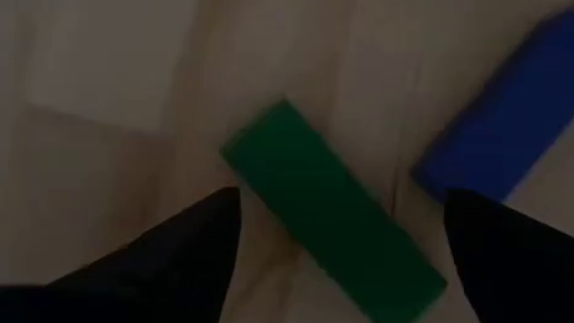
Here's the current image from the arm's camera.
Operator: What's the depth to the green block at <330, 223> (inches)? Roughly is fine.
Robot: about 5 inches
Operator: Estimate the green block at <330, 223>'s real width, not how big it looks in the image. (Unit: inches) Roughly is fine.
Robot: about 1 inch
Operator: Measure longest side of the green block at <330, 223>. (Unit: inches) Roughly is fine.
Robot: about 3 inches
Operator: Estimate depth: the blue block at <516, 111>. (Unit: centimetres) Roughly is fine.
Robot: about 12 centimetres
